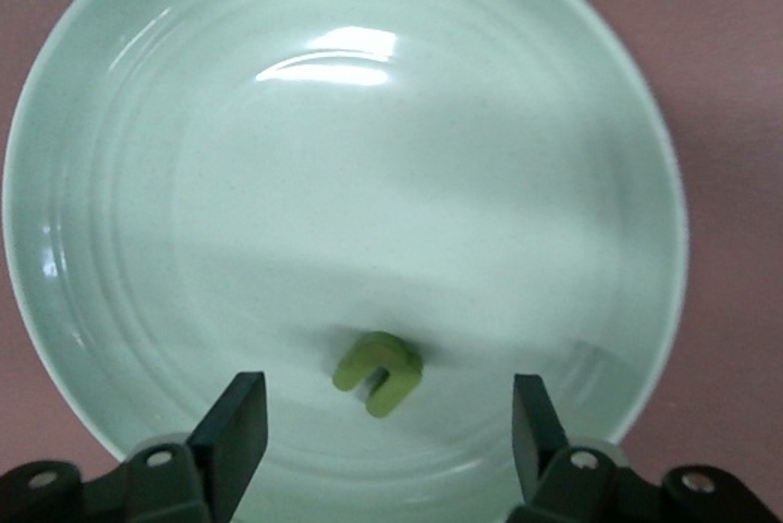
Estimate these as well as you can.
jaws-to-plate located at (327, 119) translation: 0.02m left; 0.09m up; 0.02m forward
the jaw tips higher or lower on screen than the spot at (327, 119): lower
